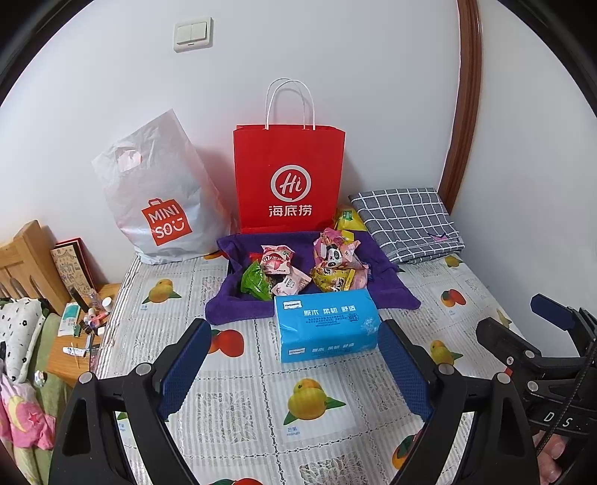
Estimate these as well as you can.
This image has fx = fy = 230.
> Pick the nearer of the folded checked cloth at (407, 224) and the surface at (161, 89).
For the folded checked cloth at (407, 224) versus the surface at (161, 89), closer to the camera is the surface at (161, 89).
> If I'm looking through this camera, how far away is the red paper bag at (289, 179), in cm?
The z-distance from the camera to the red paper bag at (289, 179) is 45.7 centimetres.
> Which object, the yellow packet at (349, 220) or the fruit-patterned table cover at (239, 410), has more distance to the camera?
In terms of distance to the camera, between the yellow packet at (349, 220) and the fruit-patterned table cover at (239, 410) the larger belongs to the yellow packet.
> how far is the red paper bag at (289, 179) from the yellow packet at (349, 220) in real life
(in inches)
A straight line from the yellow packet at (349, 220) to the red paper bag at (289, 179) would be 8.0 inches long.
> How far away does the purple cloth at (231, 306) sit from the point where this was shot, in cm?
In this image, the depth of the purple cloth at (231, 306) is roughly 35.9 centimetres.
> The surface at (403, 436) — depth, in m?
The surface at (403, 436) sits 0.219 metres from the camera.
